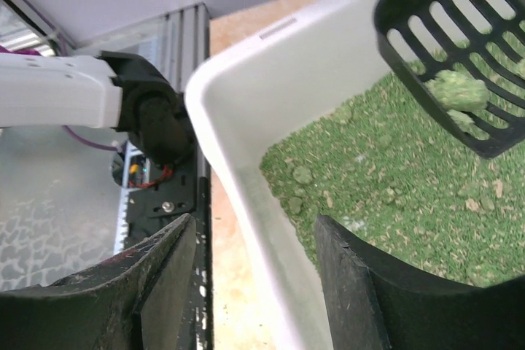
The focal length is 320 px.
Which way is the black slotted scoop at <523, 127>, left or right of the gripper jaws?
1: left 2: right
2
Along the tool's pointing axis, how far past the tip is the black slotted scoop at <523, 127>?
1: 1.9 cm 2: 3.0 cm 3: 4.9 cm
3
